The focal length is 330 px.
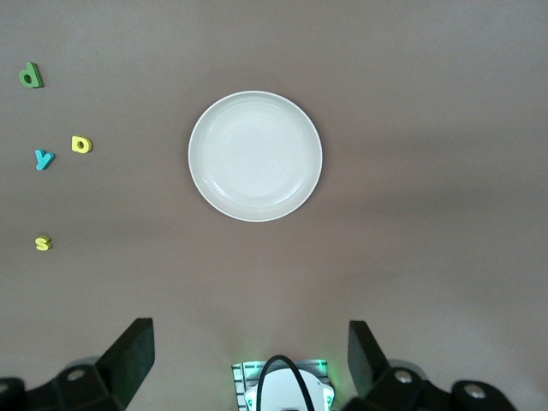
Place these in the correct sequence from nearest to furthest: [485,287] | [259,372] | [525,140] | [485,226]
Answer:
1. [525,140]
2. [485,226]
3. [485,287]
4. [259,372]

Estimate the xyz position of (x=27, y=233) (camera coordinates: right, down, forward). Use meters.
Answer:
(-0.428, 0.046, 0.566)

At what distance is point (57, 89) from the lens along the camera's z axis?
477 mm

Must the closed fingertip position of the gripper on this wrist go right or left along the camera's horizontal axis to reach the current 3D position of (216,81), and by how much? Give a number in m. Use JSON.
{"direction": "left", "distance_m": 0.075}

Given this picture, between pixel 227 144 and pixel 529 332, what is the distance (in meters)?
0.68

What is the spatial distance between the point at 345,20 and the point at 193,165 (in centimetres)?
29.3

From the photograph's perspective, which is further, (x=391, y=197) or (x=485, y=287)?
(x=485, y=287)

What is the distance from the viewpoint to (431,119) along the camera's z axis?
1.614 ft

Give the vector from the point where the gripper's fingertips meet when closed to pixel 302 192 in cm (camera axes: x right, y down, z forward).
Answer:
(5.2, -8.3, 35.4)

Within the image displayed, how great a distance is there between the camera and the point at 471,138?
19.78 inches

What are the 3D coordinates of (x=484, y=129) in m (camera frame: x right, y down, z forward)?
(0.315, -0.117, 0.497)

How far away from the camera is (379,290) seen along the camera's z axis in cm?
60.9

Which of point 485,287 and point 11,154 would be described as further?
point 485,287

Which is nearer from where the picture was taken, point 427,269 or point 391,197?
point 391,197

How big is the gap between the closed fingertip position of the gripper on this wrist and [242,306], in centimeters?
48.0

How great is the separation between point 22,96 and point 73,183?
14.1 centimetres

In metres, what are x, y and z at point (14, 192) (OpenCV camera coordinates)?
(-0.428, -0.024, 0.538)

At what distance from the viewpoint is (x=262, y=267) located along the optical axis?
591 mm

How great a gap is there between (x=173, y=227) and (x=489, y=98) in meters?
0.53

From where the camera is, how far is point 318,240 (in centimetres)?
57.0

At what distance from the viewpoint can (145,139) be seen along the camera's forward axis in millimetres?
504

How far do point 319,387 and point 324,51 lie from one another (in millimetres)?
623

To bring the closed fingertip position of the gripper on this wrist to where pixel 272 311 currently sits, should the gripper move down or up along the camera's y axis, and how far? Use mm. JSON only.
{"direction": "down", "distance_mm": 138}

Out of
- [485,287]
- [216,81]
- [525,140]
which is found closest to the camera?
[216,81]

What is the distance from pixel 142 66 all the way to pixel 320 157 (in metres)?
0.28

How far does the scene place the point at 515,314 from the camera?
0.63 metres

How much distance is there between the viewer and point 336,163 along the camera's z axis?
51.8 cm
